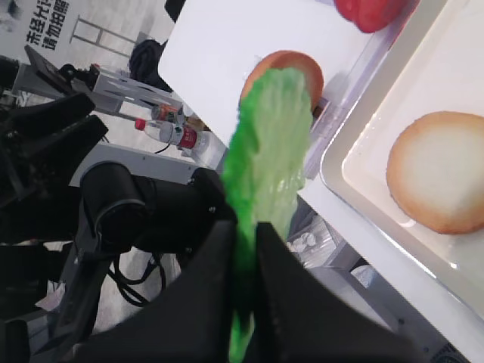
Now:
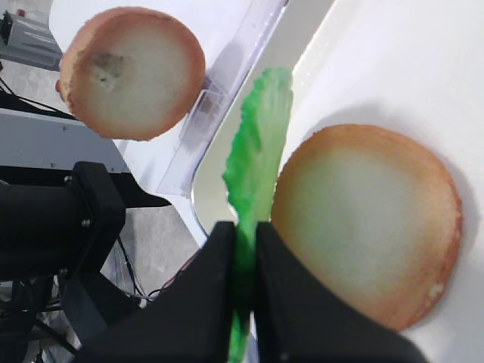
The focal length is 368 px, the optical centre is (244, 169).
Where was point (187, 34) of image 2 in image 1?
[316, 67]
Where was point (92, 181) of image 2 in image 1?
[213, 180]
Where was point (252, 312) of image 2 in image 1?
on the gripper
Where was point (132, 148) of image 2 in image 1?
hidden
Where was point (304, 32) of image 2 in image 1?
[400, 63]
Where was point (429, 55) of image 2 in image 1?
out of view
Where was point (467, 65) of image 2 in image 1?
out of view
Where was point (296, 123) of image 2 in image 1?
[396, 119]
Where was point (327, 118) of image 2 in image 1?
[419, 113]
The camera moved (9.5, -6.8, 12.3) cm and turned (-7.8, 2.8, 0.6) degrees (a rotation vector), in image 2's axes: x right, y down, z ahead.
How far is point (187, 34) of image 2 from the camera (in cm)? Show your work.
Same point in image 1: (316, 67)
Lens distortion: small
With the camera's turn undone = (316, 67) rotated by (7.8, -2.8, -0.6) degrees = (299, 11)
Disparity in x = 299 − 187 = 112 px
Pixels from centre = 299 − 244 = 55 px
Depth = (focal length × move right − pixels from centre × move ahead) / disparity = (368 × 9.5 − 55 × 12.3) / 112 = (3496 − 676.5) / 112 = 2819.5 / 112 = 25.2 cm
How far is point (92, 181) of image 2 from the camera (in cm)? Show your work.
Same point in image 1: (213, 180)
Lens distortion: small
With the camera's turn undone = (213, 180) rotated by (7.8, -2.8, -0.6) degrees = (194, 130)
Disparity in x = 194 − 92 = 102 px
Pixels from centre = 194 − 244 = -50 px
Depth = (focal length × move right − pixels from centre × move ahead) / disparity = (368 × 9.5 − (-50) × 12.3) / 102 = (3496 − (-615)) / 102 = 4111 / 102 = 40.3 cm
